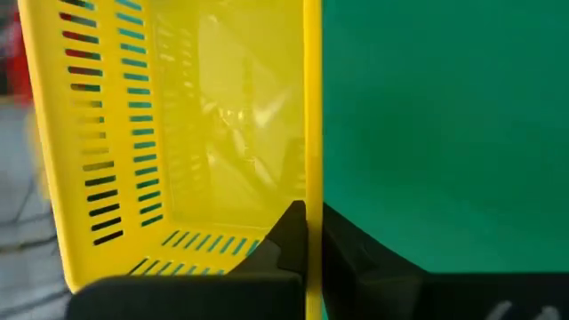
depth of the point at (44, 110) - 12.6 cm
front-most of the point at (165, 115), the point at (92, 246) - The point at (92, 246)
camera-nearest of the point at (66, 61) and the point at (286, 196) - The point at (66, 61)
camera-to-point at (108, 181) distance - 15.4 cm
